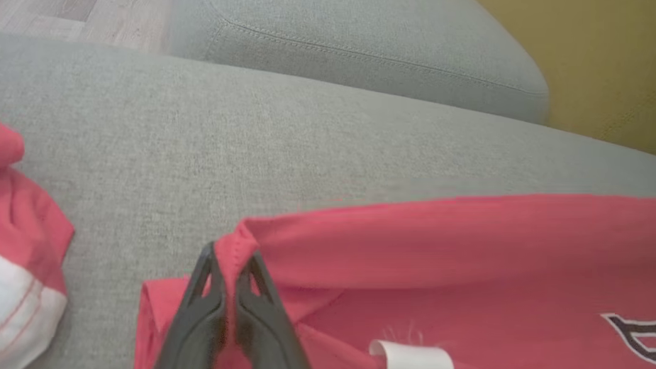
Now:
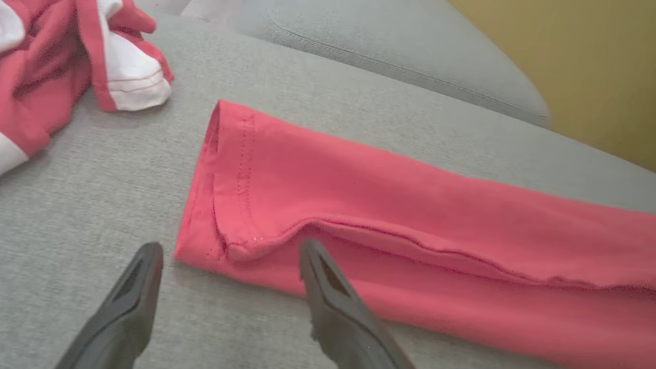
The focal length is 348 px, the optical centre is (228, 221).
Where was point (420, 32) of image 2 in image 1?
[400, 4]
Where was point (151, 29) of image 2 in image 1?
[15, 159]
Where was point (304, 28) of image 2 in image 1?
[260, 19]
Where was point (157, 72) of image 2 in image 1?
[24, 296]
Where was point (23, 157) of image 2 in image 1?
out of view
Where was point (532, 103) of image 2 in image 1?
[530, 81]
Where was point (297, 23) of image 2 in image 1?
[250, 13]
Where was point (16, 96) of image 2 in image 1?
out of view
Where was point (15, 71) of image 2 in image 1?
out of view
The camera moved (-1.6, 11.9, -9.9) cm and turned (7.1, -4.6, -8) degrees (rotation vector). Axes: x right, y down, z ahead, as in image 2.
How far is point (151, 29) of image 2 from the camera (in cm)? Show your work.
In image 1: (15, 159)
Lens distortion: small
With the camera's turn undone = (15, 159) rotated by (-7.1, 4.6, 8) degrees = (62, 179)
Disparity in y = 179 - 29 = 150 px
Pixels from centre = 179 - 221 = -42 px
Depth = (focal length × move down - pixels from centre × move ahead) / disparity = (348 × 11.9 - (-42) × (-9.9)) / 150 = (4141.2 - 415.8) / 150 = 3725.4 / 150 = 24.8 cm
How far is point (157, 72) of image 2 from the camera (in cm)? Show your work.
In image 1: (24, 296)
Lens distortion: small
With the camera's turn undone = (24, 296) rotated by (-7.1, 4.6, 8) degrees = (43, 311)
Disparity in y = 311 - 72 = 239 px
Pixels from centre = 311 - 221 = 90 px
Depth = (focal length × move down - pixels from centre × move ahead) / disparity = (348 × 11.9 - 90 × (-9.9)) / 239 = (4141.2 - (-891)) / 239 = 5032.2 / 239 = 21.1 cm
